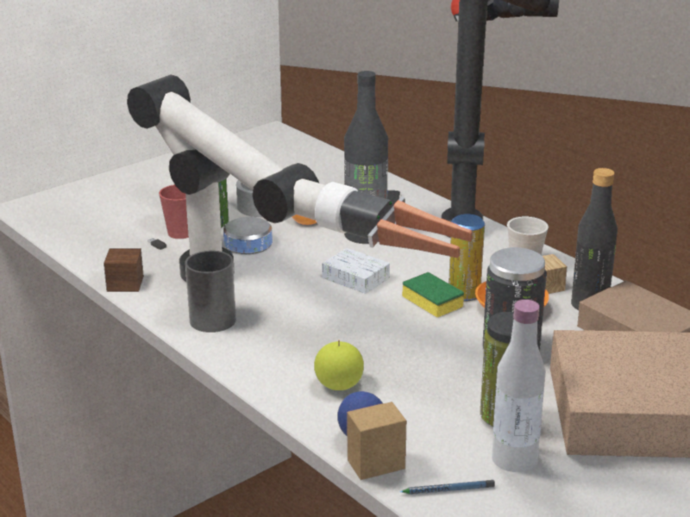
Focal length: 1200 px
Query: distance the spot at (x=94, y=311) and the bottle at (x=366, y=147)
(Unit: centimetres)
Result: Approx. 79 centimetres.
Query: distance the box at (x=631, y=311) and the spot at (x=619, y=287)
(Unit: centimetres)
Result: Approx. 7 centimetres.
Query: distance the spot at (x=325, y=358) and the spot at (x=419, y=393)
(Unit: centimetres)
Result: Approx. 14 centimetres.
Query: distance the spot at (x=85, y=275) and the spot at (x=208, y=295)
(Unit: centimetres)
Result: Approx. 30 centimetres.
